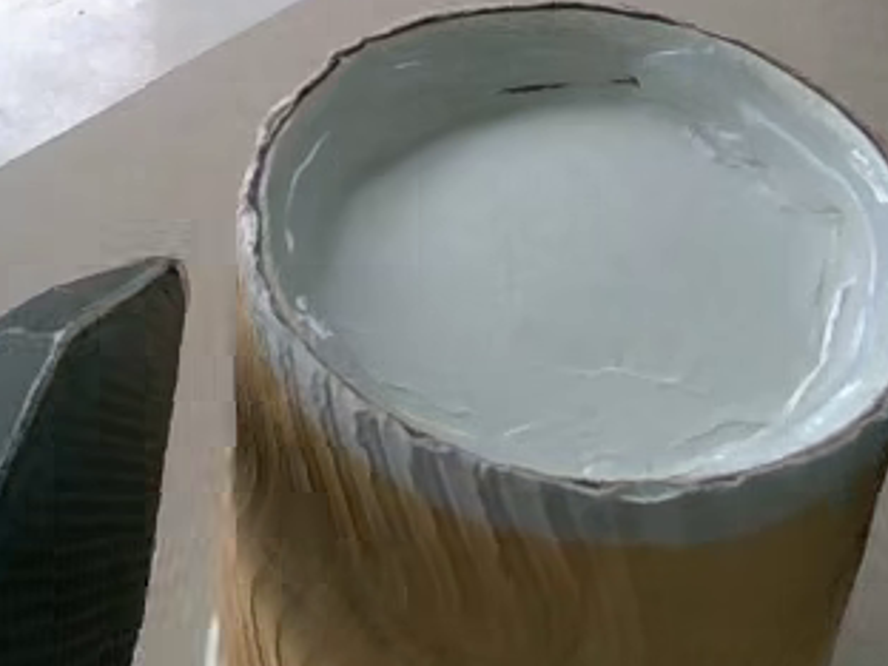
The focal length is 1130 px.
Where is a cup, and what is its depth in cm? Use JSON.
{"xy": [584, 334], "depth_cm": 8.2}
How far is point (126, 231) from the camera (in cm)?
18.1
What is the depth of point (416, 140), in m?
0.096
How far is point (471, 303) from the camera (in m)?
0.084
